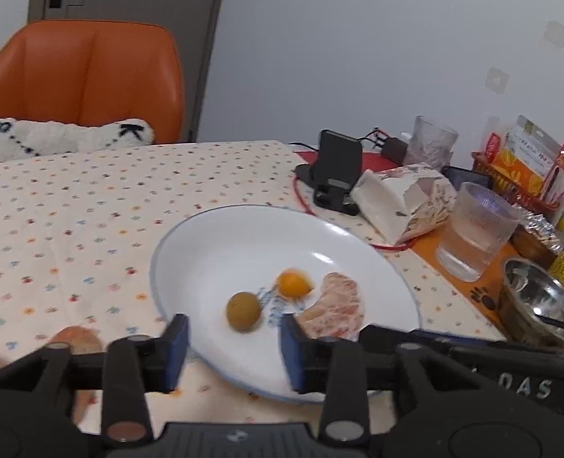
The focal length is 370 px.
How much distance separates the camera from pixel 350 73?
1.076 meters

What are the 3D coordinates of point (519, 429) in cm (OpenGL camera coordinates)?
(4.8, -3.8, -5.3)

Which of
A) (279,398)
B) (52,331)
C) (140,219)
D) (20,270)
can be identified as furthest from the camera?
(140,219)

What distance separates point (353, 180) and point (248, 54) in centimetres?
120.2

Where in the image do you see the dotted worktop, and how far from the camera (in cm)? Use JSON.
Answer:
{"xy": [15, 225], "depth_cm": 28.5}

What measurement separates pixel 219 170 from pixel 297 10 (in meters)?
1.017

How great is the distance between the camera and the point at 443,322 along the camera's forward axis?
0.336 m

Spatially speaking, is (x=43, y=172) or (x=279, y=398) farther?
(x=43, y=172)

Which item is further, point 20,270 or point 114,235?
point 114,235

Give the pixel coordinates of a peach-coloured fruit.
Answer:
[76, 341]

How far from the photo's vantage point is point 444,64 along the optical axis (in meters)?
0.823

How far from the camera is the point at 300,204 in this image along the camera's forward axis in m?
0.462

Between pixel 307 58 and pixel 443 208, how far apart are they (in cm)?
94.5

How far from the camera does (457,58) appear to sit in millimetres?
791

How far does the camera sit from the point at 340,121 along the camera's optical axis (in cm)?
114.6

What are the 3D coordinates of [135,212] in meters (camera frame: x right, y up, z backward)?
(-0.149, 0.017, -0.357)

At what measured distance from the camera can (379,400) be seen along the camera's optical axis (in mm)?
241

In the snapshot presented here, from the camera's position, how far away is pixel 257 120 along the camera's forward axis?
4.846ft

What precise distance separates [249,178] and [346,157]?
0.442 feet
